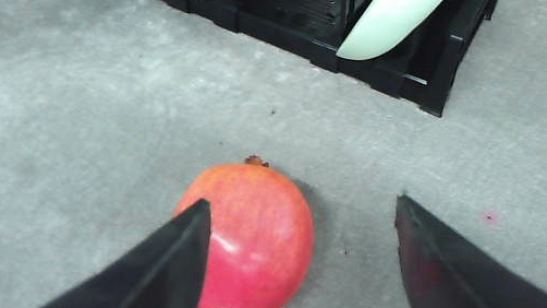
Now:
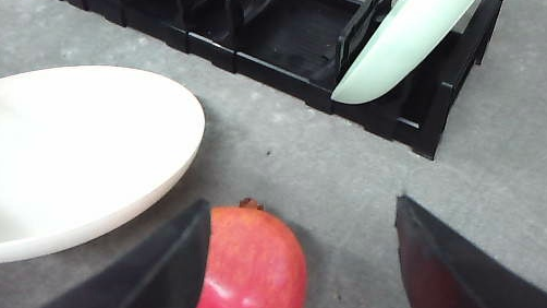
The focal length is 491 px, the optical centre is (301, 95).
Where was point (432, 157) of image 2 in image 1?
[439, 114]
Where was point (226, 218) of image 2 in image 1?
[230, 175]
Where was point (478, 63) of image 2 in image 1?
[488, 18]
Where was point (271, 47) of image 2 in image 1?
[275, 5]
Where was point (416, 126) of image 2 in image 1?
[424, 82]
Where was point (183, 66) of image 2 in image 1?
[184, 25]
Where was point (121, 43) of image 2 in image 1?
[121, 3]
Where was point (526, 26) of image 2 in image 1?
out of view
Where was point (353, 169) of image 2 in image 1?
[359, 127]
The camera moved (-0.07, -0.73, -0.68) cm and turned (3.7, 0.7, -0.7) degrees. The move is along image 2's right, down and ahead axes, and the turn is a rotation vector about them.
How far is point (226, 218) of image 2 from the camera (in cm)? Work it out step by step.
Same point in image 1: (230, 175)
Lens distortion: small
Without the rotation = (230, 175) rotated by (-3.7, -0.7, 0.7) degrees = (222, 207)
Parallax in y = 207 - 218 = -11 px
Pixels from centre = 207 - 95 = 112 px
Depth = (focal length × move down - pixels from centre × move ahead) / parallax = (491 × (-0.73) - 112 × (-0.68)) / (-11) = (-358.43 - (-76.16)) / (-11) = -282.27 / (-11) = 25.7 cm
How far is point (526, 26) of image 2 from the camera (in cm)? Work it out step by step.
Same point in image 1: out of view, so can't triangulate
Depth by eye ≈ 43.8 cm
